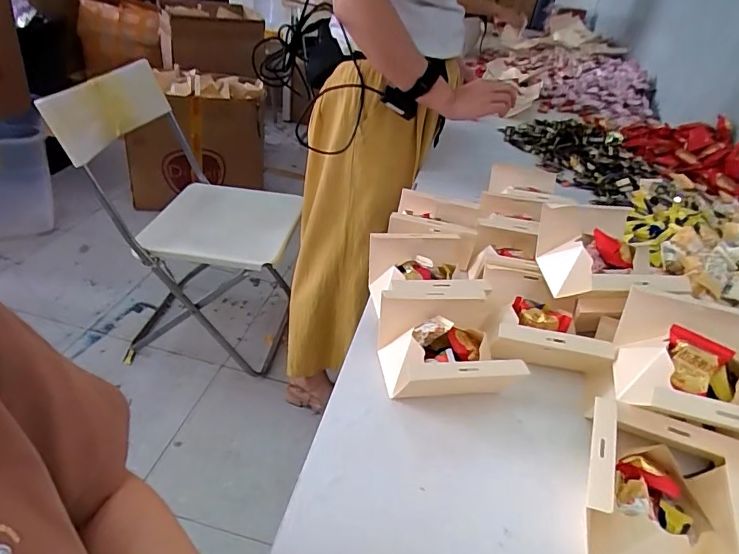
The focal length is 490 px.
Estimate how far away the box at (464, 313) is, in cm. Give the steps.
Endpoints: (380, 366), (527, 366)
Real size ~ 16.4 cm
Apparent size = 527 - 380 = 147 px
Distance = focal length * real size / apparent size = 490 * 16.4 / 147 = 54.7 cm
